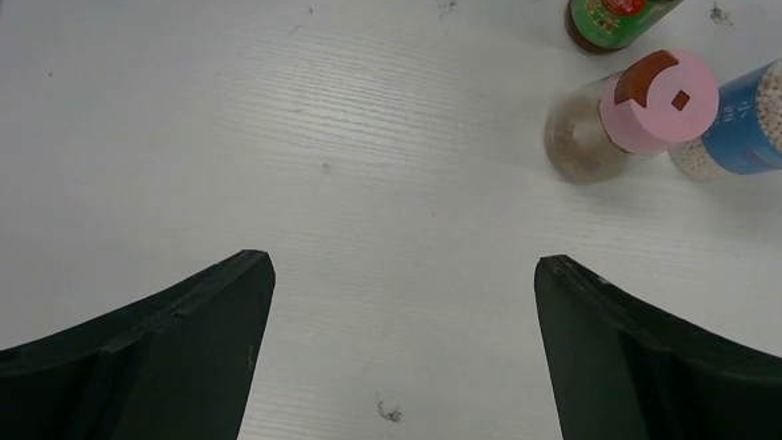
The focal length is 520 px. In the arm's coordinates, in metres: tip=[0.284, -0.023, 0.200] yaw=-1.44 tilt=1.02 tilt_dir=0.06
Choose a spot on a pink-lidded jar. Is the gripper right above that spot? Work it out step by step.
Pink-lidded jar: at (632, 115)
Spot straight below the gripper: (382, 268)
Offset right in the image ≈ 0.114 m
Offset up in the image ≈ 0.072 m
Image right, in the arm's axes = (cos(yaw), sin(yaw)) = (cos(-1.44), sin(-1.44)) = (0.130, -0.991)
Image up, in the arm's axes = (-sin(yaw), cos(yaw)) = (0.991, 0.130)
Move = offset right * image right + offset up * image up = 0.114 * (0.130, -0.991) + 0.072 * (0.991, 0.130) = (0.086, -0.104) m
Goal = tip + move = (0.284, -0.023) + (0.086, -0.104) = (0.370, -0.127) m
Length of the move = sqrt(0.086^2 + (-0.104)^2) = 0.135 m
Lined up (within 0.02 m)? 0.135 >= 0.02, so no
